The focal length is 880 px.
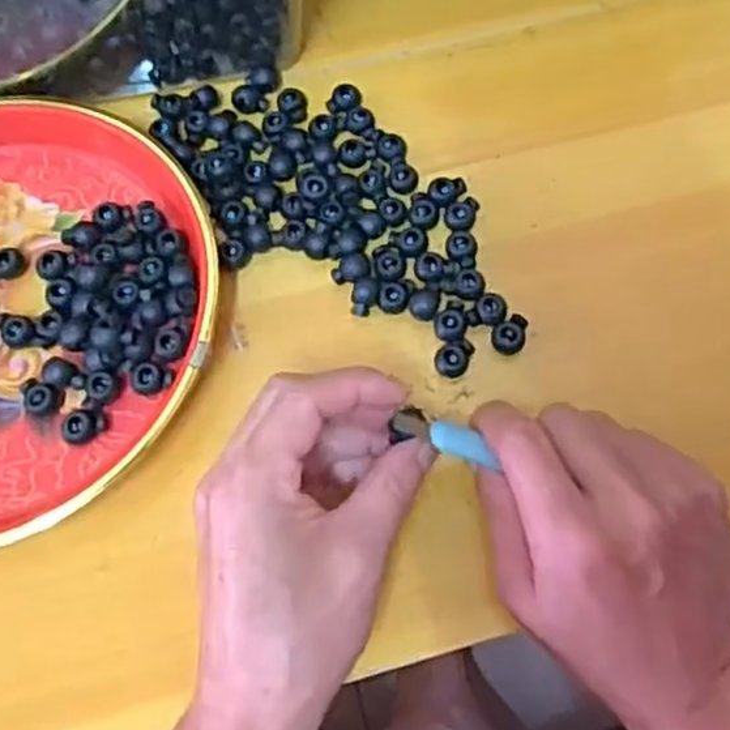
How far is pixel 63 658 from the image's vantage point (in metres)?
0.406

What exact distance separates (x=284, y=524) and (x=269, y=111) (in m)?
0.228

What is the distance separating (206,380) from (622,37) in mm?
282

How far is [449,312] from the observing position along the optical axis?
1.362ft

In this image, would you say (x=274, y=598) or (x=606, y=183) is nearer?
(x=274, y=598)

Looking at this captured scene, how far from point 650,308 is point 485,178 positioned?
103 millimetres

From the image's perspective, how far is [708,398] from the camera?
41.4 centimetres

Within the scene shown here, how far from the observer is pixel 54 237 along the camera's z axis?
0.438 meters

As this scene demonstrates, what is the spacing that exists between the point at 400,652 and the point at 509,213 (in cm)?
20.6

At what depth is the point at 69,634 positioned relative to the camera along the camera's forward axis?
0.408 m

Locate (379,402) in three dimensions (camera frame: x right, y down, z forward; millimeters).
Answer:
(6, 13, 353)

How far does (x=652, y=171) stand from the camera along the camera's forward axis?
1.412 feet

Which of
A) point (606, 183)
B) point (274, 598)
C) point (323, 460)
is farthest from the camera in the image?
point (606, 183)

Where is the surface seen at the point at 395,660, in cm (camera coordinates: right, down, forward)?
(1.3, 11.6, 37.9)

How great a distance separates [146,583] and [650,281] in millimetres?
273

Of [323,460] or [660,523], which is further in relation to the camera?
[323,460]

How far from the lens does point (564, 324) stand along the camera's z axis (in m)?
0.425

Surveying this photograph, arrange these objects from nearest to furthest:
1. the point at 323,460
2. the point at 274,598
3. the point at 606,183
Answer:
the point at 274,598
the point at 323,460
the point at 606,183

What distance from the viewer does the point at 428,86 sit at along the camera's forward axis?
1.505ft

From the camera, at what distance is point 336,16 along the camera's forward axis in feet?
1.557

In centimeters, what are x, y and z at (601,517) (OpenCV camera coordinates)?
(8.5, 5.3, 32.8)
